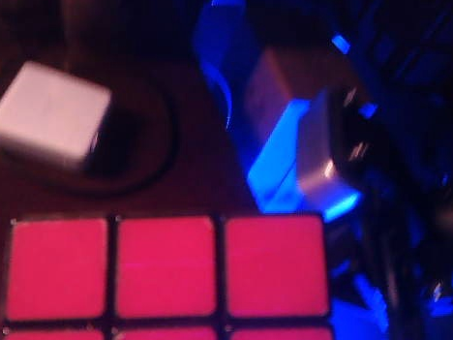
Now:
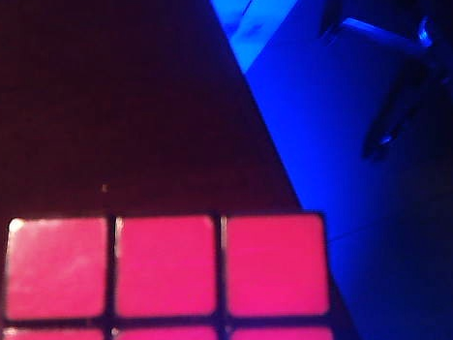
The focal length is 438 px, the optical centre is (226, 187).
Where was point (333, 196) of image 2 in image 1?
[373, 337]
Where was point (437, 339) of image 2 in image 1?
out of view
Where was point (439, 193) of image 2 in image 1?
out of view
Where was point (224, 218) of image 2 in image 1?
moved
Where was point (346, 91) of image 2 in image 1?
hidden
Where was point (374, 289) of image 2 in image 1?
out of view
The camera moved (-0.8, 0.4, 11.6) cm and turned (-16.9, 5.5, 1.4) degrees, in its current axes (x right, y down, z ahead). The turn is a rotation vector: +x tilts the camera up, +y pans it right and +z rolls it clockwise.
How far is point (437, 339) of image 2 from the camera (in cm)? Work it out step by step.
Match in image 1: out of view, so can't triangulate
Depth ≈ 126.2 cm
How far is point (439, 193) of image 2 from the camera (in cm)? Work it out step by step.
Match in image 1: out of view, so can't triangulate
Depth ≈ 141.1 cm
